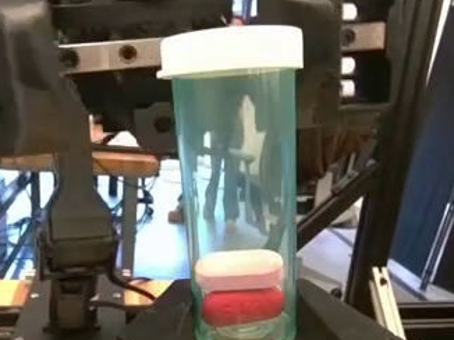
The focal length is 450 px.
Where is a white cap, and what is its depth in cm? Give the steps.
Position in the image: (237, 49)
Edge pixels: (161, 56), (302, 43)
Apparent span = sqrt((302 - 161)^2 + (56 - 43)^2) = 142 px
True span: about 2.7 cm
Depth = focal length * true span / apparent span = 450 * 2.7 / 142 = 8.6 cm
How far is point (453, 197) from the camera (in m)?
2.806
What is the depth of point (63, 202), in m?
0.468
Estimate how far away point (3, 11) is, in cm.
13.0
